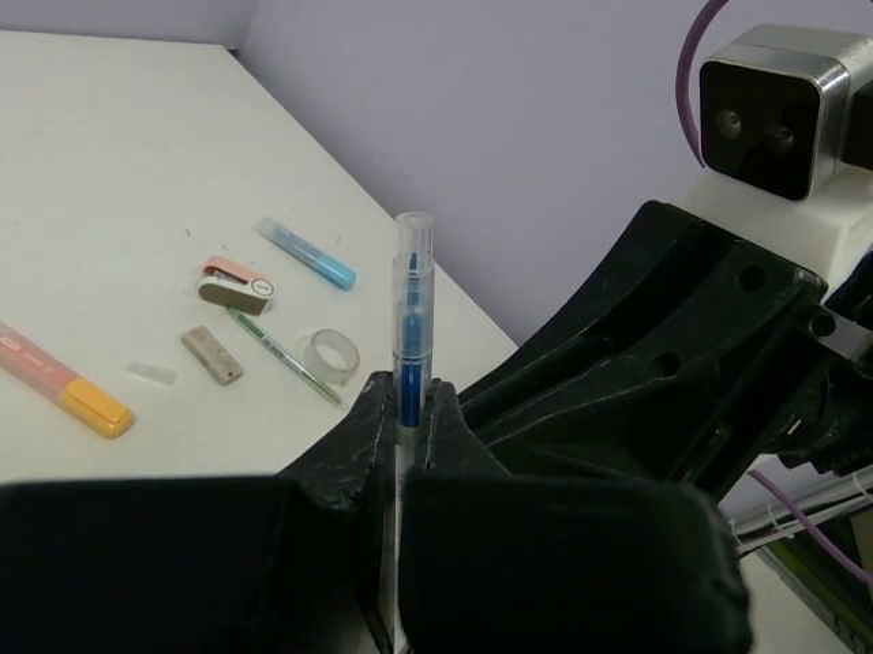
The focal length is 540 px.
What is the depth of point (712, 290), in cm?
15.5
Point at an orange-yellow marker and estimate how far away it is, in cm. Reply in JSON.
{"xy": [41, 371], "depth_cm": 35.6}
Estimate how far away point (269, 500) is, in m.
0.039
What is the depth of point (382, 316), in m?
0.607
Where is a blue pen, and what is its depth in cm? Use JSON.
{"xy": [413, 354], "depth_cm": 13.0}
